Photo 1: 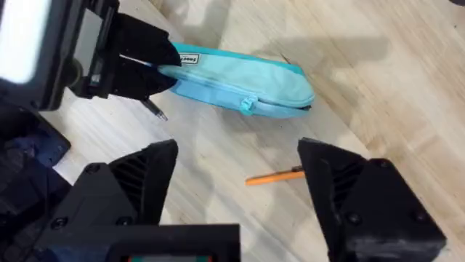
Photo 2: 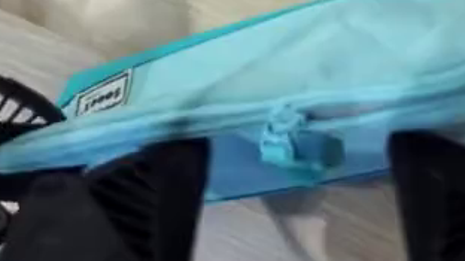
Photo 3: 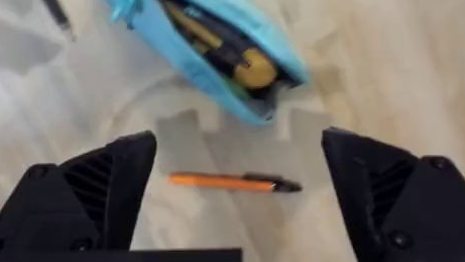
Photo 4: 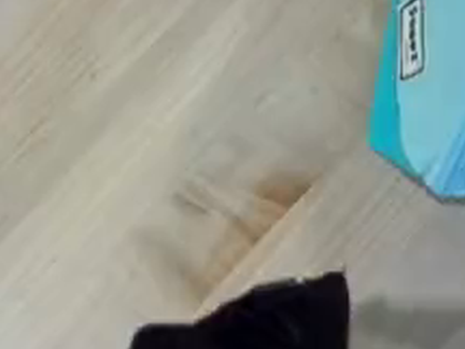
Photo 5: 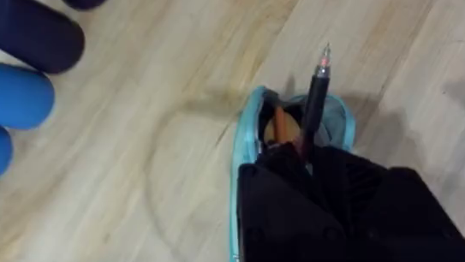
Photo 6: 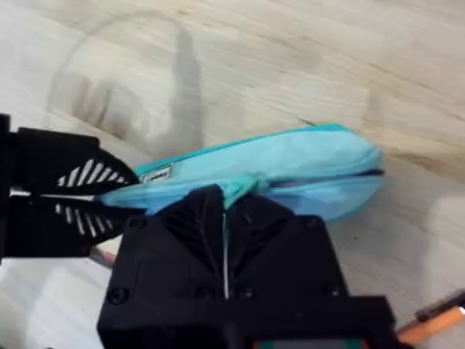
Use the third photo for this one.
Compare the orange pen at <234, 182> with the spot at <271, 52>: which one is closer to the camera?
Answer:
the spot at <271, 52>
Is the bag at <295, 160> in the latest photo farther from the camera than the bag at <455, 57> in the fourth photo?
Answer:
no
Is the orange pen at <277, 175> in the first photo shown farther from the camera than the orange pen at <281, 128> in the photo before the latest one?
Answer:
yes
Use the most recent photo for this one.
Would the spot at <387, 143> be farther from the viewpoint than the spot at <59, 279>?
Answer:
no
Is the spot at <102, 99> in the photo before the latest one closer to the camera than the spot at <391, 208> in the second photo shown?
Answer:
no
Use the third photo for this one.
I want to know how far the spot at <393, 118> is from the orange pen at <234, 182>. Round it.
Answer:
19 centimetres
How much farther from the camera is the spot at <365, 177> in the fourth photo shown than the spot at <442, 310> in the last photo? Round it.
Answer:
6 centimetres
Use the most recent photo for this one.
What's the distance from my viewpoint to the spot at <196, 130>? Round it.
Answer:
35 centimetres
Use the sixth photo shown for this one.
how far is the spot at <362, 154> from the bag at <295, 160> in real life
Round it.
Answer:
4 centimetres
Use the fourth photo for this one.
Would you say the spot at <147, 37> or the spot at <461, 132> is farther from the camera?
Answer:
the spot at <147, 37>
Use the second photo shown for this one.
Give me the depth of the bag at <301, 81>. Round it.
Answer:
20 centimetres
